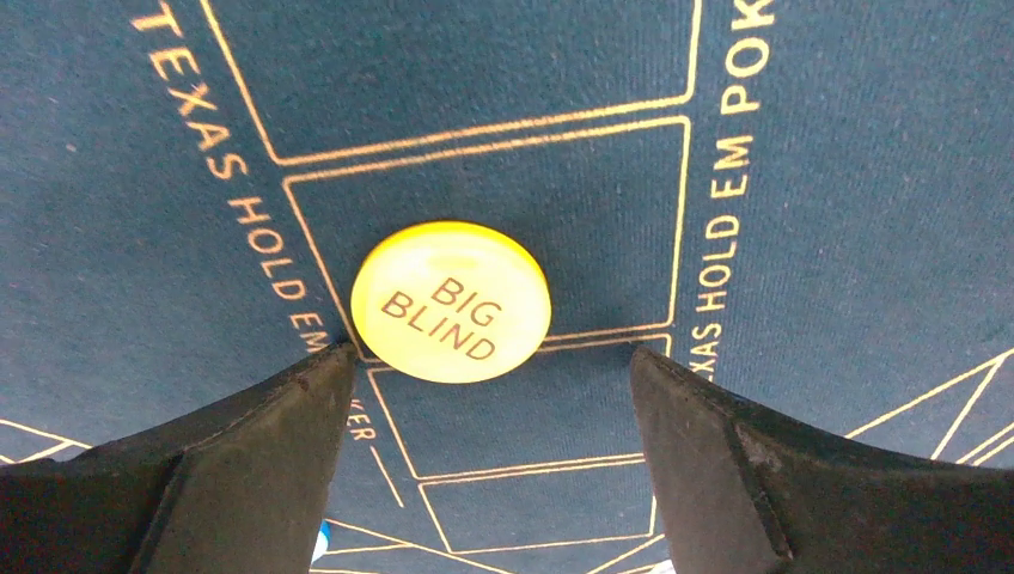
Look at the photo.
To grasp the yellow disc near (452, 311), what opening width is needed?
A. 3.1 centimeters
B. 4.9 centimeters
B
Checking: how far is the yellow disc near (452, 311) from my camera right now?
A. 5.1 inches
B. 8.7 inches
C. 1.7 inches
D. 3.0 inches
A
